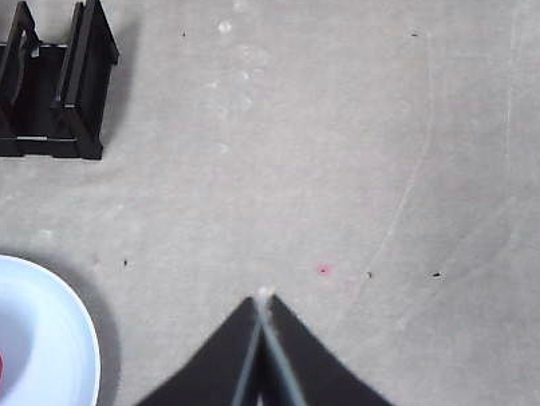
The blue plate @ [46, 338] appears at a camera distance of 45.8cm.
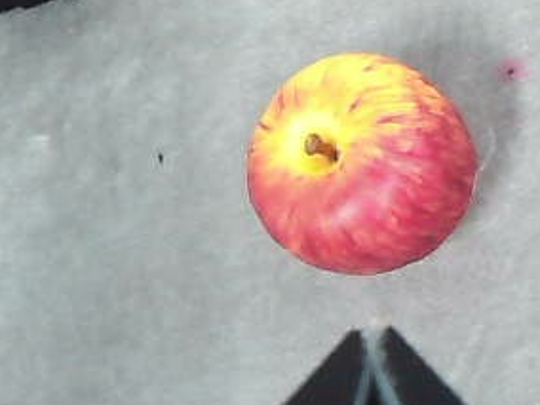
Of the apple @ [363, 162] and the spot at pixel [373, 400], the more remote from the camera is the apple @ [363, 162].
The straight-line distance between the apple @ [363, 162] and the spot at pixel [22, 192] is 22.1cm.
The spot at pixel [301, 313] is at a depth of 34.1cm.
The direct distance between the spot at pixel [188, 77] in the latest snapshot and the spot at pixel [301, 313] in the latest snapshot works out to 12.3cm.
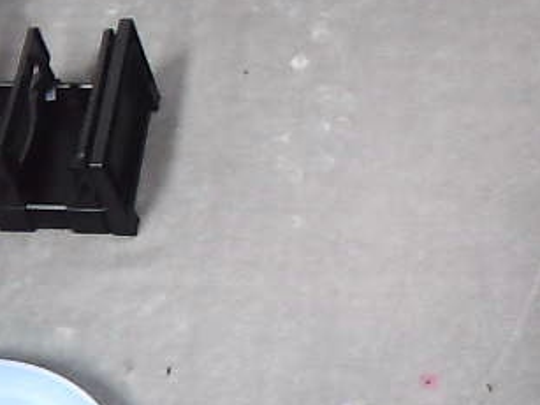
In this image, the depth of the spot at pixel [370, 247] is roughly 52.4cm.
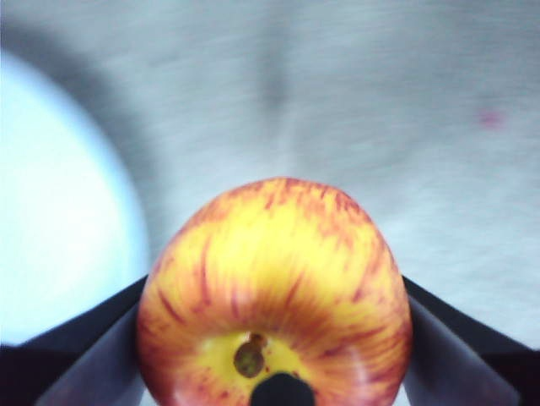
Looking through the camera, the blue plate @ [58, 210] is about 20.7cm away.
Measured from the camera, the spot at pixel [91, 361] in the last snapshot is 8.1cm away.
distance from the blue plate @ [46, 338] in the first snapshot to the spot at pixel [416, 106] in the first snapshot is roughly 37.3cm
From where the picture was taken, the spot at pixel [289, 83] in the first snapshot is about 56.8cm away.
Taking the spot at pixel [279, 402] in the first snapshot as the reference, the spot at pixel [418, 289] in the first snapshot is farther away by 37.9cm.
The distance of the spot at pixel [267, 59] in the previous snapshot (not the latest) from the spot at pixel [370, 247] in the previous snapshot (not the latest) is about 18.1cm.
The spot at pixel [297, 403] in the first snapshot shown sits 8.6cm from the camera.
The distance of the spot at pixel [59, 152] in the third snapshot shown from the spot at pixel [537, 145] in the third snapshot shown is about 33.6cm.
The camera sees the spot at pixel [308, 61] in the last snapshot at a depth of 18.1cm.
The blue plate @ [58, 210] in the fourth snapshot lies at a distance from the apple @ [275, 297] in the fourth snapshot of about 17.5cm.
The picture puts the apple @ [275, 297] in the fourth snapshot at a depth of 7.9cm.
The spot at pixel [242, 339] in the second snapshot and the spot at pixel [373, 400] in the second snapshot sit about 24.6cm from each other.
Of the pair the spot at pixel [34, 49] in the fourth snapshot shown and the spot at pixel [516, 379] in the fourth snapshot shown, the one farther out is the spot at pixel [34, 49] in the fourth snapshot shown.
